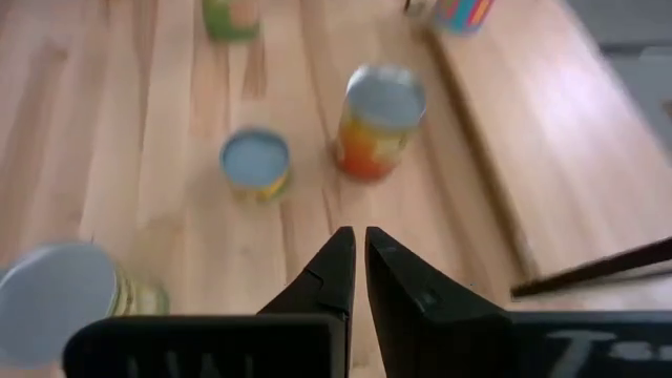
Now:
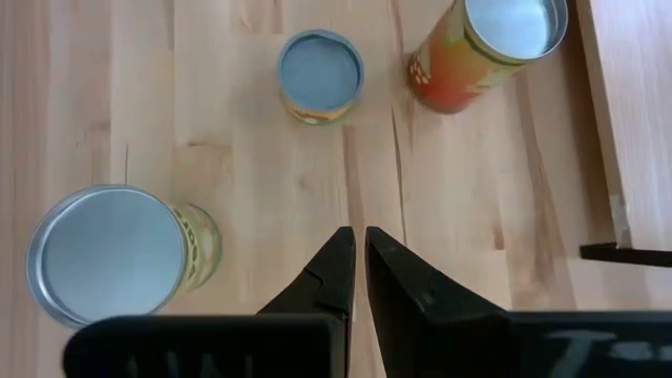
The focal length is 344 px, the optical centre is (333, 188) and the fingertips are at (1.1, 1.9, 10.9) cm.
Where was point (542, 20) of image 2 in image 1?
[411, 98]
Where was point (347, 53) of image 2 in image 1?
[277, 143]
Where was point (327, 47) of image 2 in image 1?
[262, 141]
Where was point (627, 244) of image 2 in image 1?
[536, 271]
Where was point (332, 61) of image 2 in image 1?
[265, 150]
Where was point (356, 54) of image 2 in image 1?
[284, 142]
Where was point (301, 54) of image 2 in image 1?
[241, 147]
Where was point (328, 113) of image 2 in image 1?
[264, 188]
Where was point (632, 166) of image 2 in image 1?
[526, 208]
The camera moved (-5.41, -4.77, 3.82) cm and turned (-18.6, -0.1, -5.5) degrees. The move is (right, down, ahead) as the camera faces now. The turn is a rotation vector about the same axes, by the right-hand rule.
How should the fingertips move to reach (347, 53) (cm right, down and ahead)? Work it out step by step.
Match in image 1: (277, 143)
Lens distortion: small
Corrected for the turn = (277, 143) rotated by (18.6, 0.1, 5.5) degrees = (283, 14)
Shift in x = 283 - 347 = -64 px
Pixels from centre = 283 - 333 = -50 px
Depth = (focal length * move right - pixels from centre * move ahead) / shift = (344 * (-5.41) - (-50) * 3.82) / (-64) = (-1861.04 - (-191)) / (-64) = -1670.04 / (-64) = 26.1 cm
Right of the camera ~ 1.1 cm
Down from the camera ~ -10.4 cm
From the fingertips = (right, down, depth) - fingertips = (1.1, -10.4, 26.1) - (1.1, 1.9, 10.9) = (0.0, -12.3, 15.2) cm
If I closed now, would that point be between the fingertips? no
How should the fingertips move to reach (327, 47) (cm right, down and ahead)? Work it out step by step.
Match in image 1: (262, 141)
Lens distortion: small
Corrected for the turn = (262, 141) rotated by (18.6, 0.1, 5.5) degrees = (266, 10)
Shift in x = 266 - 327 = -61 px
Pixels from centre = 266 - 333 = -67 px
Depth = (focal length * move right - pixels from centre * move ahead) / shift = (344 * (-5.41) - (-67) * 3.82) / (-61) = (-1861.04 - (-255.94)) / (-61) = -1605.1 / (-61) = 26.3 cm
Right of the camera = (x - centre x) * depth / focal length = (327 - 333) * 26.3 / 344 = -0.5 cm
Down from the camera = (y - centre y) * depth / focal length = (47 - 188) * 26.3 / 344 = -10.8 cm
From the fingertips = (right, down, depth) - fingertips = (-0.5, -10.8, 26.3) - (1.1, 1.9, 10.9) = (-1.6, -12.7, 15.4) cm
If I closed now, would that point be between the fingertips? no
